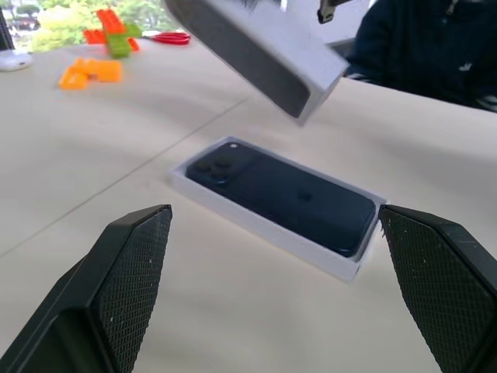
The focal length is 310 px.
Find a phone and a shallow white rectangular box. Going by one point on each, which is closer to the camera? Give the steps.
Phone: pixel (323, 211), depth ≈ 23.9 cm
Shallow white rectangular box: pixel (344, 267), depth ≈ 20.9 cm
Depths: 20.9 < 23.9
Closer to the camera: shallow white rectangular box
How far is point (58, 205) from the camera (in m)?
0.245
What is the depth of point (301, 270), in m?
0.218
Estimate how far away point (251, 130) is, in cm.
37.3
